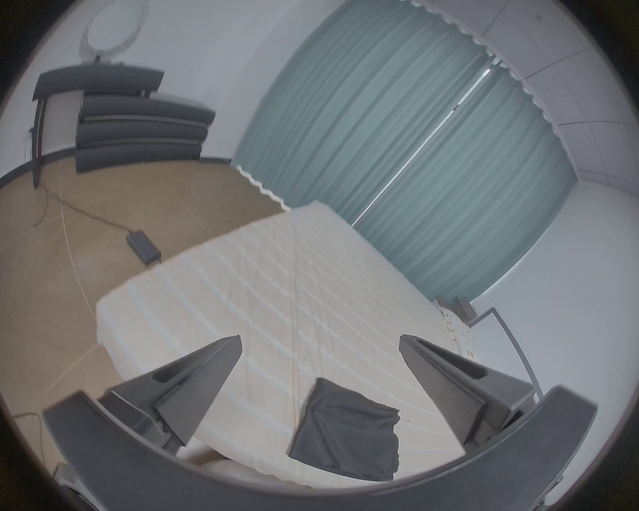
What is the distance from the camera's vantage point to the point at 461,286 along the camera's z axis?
162.3 centimetres

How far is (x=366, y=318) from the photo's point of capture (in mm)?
674

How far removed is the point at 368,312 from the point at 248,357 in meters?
0.54

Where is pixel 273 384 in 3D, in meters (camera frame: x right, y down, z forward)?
(-0.095, 0.270, 0.306)

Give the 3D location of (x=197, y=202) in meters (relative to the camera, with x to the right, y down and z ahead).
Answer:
(-0.927, -0.409, 1.128)

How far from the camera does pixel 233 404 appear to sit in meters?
0.23

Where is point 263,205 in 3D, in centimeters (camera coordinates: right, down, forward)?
(-58.1, -53.6, 174.3)

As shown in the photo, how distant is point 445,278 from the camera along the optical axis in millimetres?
1646

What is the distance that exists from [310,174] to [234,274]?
5.058ft

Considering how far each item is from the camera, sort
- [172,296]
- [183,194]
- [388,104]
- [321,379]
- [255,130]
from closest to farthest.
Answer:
[172,296], [321,379], [183,194], [388,104], [255,130]

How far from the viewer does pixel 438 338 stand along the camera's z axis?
3.251 ft

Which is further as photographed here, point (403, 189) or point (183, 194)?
point (403, 189)

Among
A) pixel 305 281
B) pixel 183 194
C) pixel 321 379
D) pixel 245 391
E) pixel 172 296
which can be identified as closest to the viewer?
pixel 245 391

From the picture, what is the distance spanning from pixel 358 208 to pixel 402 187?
0.47 m

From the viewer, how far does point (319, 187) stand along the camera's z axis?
170.9 cm

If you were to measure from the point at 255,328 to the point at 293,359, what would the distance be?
0.12m

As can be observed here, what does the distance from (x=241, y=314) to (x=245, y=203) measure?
143.3 centimetres

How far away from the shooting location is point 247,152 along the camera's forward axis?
1788mm

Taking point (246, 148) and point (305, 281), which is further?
point (246, 148)

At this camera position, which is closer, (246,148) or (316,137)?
(316,137)

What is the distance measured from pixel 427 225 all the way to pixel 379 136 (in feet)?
3.14

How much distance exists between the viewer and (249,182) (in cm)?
192.7

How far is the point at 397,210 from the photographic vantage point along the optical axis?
5.099 feet
